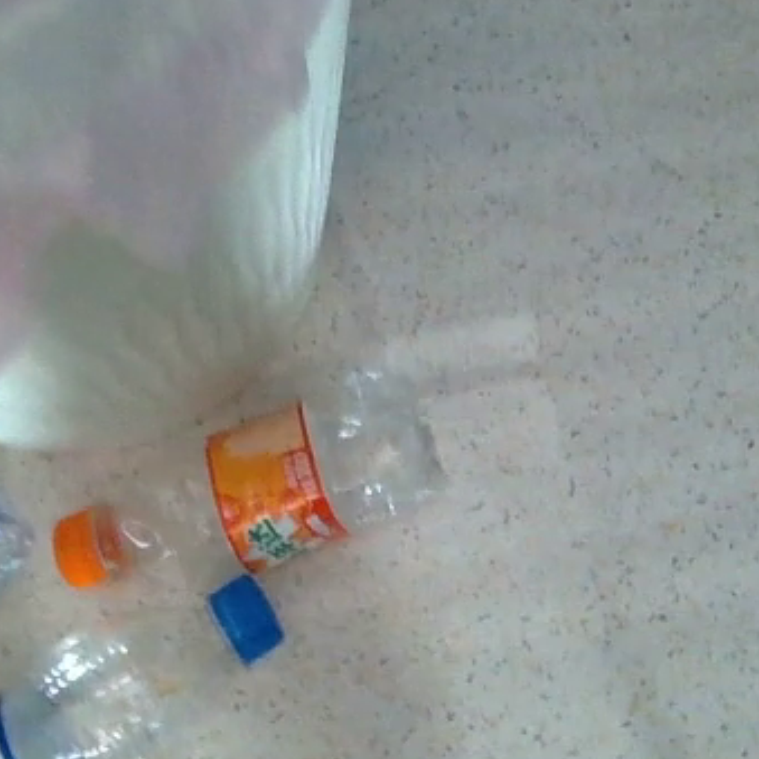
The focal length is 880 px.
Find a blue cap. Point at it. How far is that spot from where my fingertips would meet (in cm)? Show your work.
Where the fingertips would meet: pixel (399, 625), depth ≈ 9.3 cm
Blue cap: pixel (245, 616), depth ≈ 32.5 cm
Ahead = object depth - fingertip depth = 32.5 - 9.3 = 23.2 cm
Right of the fingertips ≈ -5.4 cm
Down from the fingertips ≈ 8.3 cm
Straight-line distance = sqrt(ahead^2 + right^2 + down^2) = sqrt(23.2^2 + (-5.4)^2 + 8.3^2) = 25.2 cm
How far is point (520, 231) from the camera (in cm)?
42.9
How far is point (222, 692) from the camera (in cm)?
35.7
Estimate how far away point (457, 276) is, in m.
0.42
